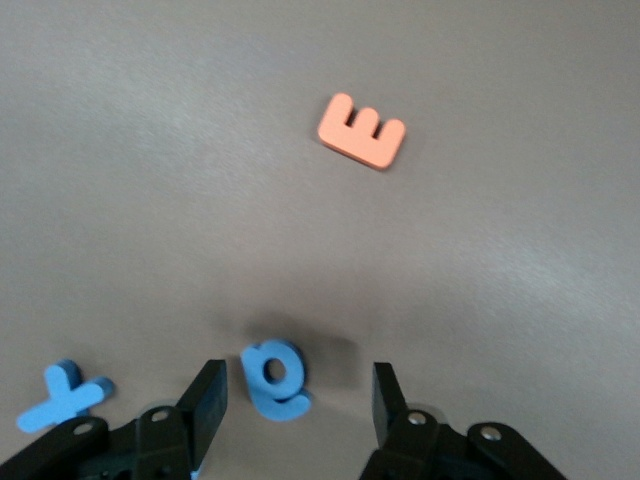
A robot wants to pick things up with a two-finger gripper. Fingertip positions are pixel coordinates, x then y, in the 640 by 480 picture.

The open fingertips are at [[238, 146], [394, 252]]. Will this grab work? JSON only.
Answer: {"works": false, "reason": "misses"}

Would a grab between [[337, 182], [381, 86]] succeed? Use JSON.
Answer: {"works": true}

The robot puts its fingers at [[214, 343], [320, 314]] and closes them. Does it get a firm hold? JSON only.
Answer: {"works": false, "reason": "slips"}

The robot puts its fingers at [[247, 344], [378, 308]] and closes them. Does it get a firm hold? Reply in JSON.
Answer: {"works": false, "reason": "slips"}

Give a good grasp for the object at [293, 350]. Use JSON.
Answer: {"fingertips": [[223, 386], [330, 366]]}

